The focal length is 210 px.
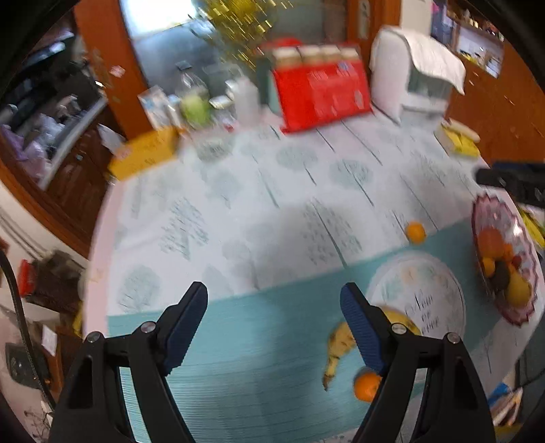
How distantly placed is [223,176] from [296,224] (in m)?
0.179

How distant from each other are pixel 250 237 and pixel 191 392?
0.804 ft

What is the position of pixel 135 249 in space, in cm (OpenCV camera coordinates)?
(-24.6, 3.4, 32.1)

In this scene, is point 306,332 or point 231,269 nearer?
point 306,332

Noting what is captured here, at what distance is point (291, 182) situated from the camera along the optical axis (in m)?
0.368

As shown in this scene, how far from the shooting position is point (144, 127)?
1.615 ft

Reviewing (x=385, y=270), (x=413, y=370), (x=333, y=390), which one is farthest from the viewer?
(x=385, y=270)

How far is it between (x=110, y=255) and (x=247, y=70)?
1.647ft

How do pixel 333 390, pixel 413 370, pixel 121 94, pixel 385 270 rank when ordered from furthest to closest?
pixel 121 94, pixel 385 270, pixel 333 390, pixel 413 370

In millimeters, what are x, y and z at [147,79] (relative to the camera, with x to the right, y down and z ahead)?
(-342, -418, 389)

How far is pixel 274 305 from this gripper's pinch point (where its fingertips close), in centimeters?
14.5

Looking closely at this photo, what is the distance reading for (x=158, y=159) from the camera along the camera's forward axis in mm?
428

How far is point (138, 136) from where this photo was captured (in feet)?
1.686

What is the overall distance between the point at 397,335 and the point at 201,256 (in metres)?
0.287

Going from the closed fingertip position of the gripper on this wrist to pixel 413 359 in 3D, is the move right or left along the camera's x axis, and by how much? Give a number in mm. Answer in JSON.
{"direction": "right", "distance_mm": 51}

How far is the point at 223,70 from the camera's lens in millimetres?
375

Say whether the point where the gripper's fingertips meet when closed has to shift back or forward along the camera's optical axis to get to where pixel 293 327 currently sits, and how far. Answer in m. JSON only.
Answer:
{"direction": "forward", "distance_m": 0.114}

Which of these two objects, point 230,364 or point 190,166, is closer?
point 230,364

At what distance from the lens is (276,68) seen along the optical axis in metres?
0.340

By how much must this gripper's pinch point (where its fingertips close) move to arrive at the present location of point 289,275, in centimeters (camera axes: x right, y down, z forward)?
(2.5, 2.6, 15.1)

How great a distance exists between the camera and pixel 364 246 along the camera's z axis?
293mm

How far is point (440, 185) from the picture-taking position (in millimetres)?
346

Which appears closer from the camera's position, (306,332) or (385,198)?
(306,332)

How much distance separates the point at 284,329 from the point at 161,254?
0.225m

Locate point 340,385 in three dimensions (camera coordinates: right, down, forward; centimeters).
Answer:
(8.6, 19.2, 19.8)

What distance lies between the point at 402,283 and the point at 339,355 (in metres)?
0.142

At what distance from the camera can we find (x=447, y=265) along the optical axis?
258mm
